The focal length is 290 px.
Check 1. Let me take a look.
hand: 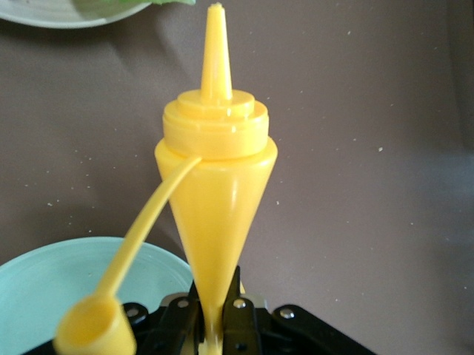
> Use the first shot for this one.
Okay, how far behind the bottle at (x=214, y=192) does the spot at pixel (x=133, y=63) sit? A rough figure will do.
About 11 cm
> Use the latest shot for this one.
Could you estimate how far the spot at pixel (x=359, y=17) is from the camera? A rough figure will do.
About 26 cm
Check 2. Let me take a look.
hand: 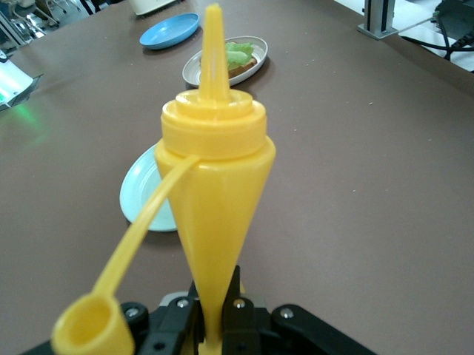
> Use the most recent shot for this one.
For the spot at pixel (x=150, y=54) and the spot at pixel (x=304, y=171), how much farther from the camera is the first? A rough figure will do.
About 45 cm
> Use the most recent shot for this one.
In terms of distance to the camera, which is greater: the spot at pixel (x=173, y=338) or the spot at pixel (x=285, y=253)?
The spot at pixel (x=285, y=253)
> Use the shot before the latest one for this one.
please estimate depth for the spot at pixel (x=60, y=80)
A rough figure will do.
About 20 cm
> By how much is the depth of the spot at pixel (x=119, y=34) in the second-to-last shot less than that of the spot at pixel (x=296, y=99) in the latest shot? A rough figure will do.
31 cm
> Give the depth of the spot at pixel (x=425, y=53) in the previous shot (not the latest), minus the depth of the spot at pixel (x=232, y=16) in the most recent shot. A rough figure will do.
-58 cm
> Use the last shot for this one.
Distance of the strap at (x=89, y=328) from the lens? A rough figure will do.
About 8 cm
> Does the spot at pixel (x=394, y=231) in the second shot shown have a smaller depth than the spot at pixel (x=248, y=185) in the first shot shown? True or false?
False
